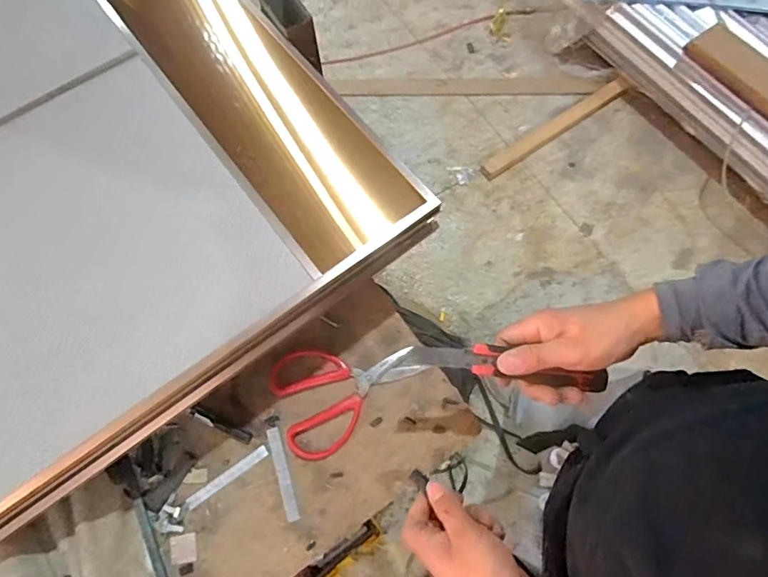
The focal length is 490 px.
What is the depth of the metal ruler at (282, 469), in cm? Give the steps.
Edges: (271, 427), (294, 521)
True span across the view ≈ 10.9 cm
Apparent span = √((294 - 271)² + (521 - 427)²) = 97 px
Depth = focal length × true span / apparent span = 490 × 10.9 / 97 = 55.1 cm
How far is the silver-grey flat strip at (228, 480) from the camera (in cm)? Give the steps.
Edges: (183, 509), (266, 449)
True span across the view ≈ 11.5 cm
Apparent span = √((266 - 183)² + (509 - 449)²) = 102 px
Depth = focal length × true span / apparent span = 490 × 11.5 / 102 = 55.2 cm
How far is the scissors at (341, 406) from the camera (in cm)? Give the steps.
Edges: (271, 370), (391, 370)
True span across the view ≈ 14.3 cm
Apparent span = 391 - 271 = 120 px
Depth = focal length × true span / apparent span = 490 × 14.3 / 120 = 58.4 cm
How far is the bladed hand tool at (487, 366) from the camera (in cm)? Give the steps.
Edges: (413, 350), (607, 378)
True span across the view ≈ 19.4 cm
Apparent span = √((607 - 413)² + (378 - 350)²) = 196 px
Depth = focal length × true span / apparent span = 490 × 19.4 / 196 = 48.5 cm
